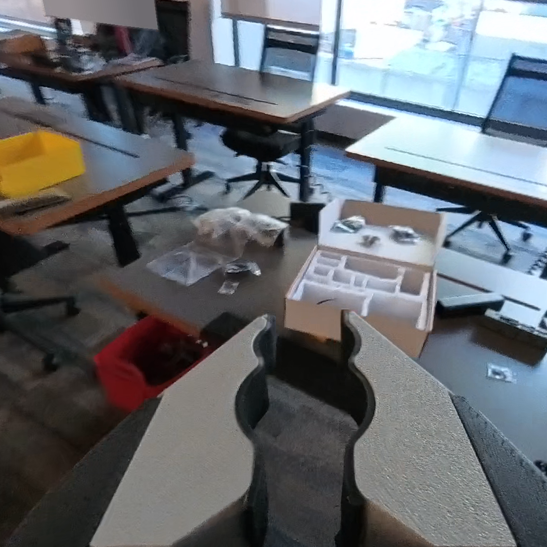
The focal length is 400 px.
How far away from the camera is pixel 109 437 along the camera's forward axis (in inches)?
3.25

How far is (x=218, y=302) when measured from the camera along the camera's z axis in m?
1.068

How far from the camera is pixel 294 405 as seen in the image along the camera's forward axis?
64.11 inches

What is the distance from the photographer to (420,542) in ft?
0.178

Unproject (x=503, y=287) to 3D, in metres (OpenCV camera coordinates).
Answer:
(0.680, 0.047, 1.127)

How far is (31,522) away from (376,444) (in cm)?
6.3

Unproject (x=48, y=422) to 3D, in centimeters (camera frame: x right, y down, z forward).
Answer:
(-87.3, 60.2, 157.8)

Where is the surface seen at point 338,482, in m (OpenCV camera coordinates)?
(0.241, 0.765, 1.325)

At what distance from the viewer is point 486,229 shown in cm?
288.6

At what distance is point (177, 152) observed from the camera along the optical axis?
71.53 inches

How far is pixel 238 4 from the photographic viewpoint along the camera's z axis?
4540 millimetres

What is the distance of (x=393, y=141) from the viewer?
225.5cm

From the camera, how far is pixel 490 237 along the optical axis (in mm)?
2795
